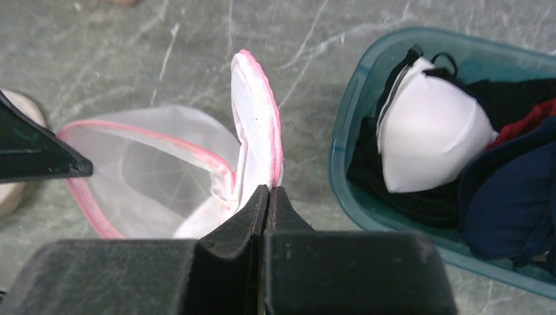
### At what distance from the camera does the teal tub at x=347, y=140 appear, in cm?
30.6

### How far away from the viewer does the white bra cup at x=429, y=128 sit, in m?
0.291

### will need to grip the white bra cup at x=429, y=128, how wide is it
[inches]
4.7

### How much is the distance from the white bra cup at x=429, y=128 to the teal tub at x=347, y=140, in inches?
3.3

